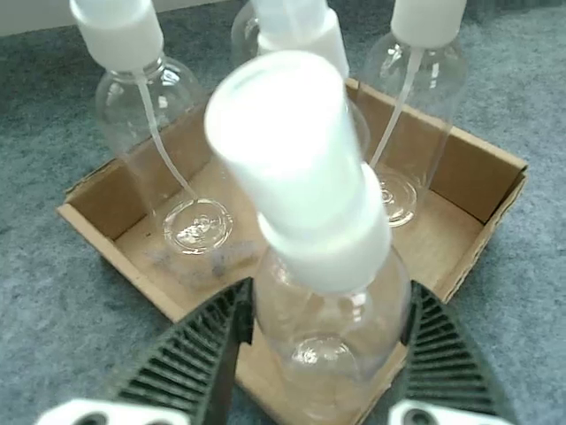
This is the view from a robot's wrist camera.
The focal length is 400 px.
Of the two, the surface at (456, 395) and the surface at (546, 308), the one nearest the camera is the surface at (456, 395).
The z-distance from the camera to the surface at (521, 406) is 6.4 in.
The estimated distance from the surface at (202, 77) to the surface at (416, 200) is 7.2 in.
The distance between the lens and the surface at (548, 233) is 8.2 in.
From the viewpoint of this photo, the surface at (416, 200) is 8.2 in away.
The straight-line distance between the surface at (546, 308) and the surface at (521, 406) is 1.9 in.
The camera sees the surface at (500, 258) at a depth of 8.0 in.
